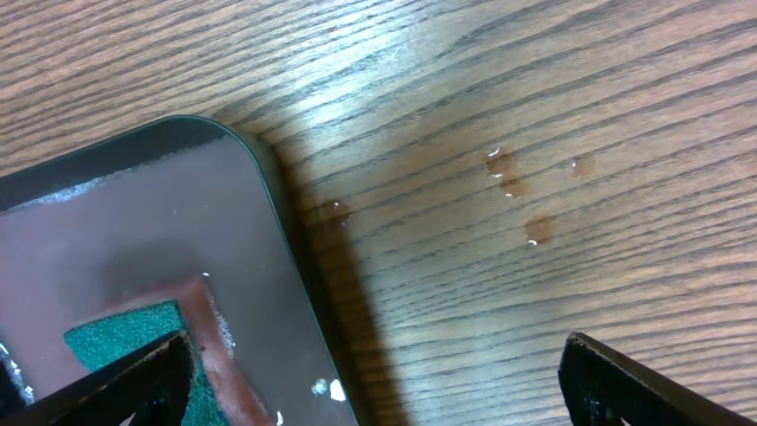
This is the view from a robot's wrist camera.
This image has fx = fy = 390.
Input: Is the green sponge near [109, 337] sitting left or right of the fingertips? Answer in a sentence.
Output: Relative to my fingers, the green sponge near [109, 337] is on my left.
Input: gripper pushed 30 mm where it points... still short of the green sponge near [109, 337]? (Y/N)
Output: Y
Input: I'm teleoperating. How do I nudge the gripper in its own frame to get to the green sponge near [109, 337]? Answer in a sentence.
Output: Using the gripper's own axes, the move from the fingertips to the green sponge near [109, 337] is 128 mm left, 60 mm down and 68 mm forward.
